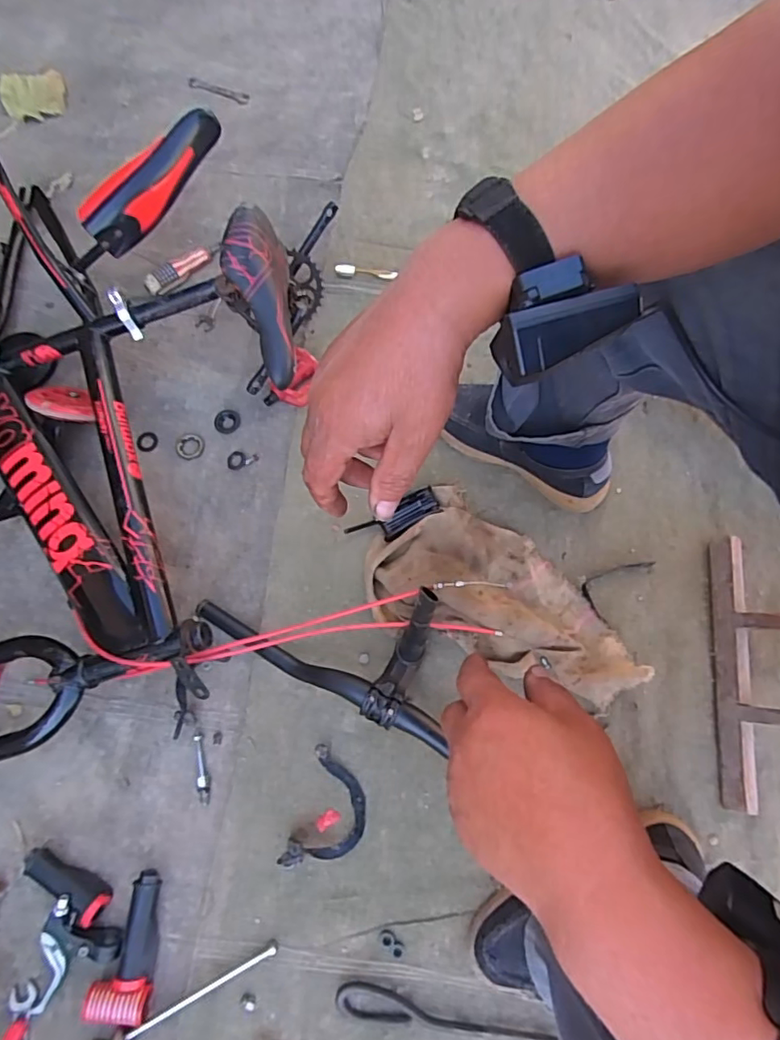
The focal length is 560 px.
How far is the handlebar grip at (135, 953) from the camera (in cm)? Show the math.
Endpoints: (147, 869), (114, 1026)
Real size: about 17.1 cm
Size in the image = sqrt((147 - 114)^2 + (1026 - 869)^2) = 160 px
Depth = focal length * real size / size in the image = 560 * 17.1 / 160 = 59.9 cm
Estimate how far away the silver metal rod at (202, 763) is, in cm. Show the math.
Endpoints: (200, 733), (204, 804)
Real size: about 8.4 cm
Size in the image = sqrt((204 - 200)^2 + (804 - 733)^2) = 71 px
Depth = focal length * real size / size in the image = 560 * 8.4 / 71 = 66.3 cm
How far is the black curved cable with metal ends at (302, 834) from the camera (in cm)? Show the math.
Endpoints: (327, 746), (285, 867)
Real size: about 14.6 cm
Size in the image = sqrt((327 - 285)^2 + (867 - 746)^2) = 128 px
Depth = focal length * real size / size in the image = 560 * 14.6 / 128 = 63.9 cm
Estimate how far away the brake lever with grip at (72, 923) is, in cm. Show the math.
Endpoints: (48, 848), (30, 1018)
Real size: about 18.4 cm
Size in the image = sqrt((48 - 30)^2 + (1018 - 848)^2) = 171 px
Depth = focal length * real size / size in the image = 560 * 18.4 / 171 = 60.3 cm
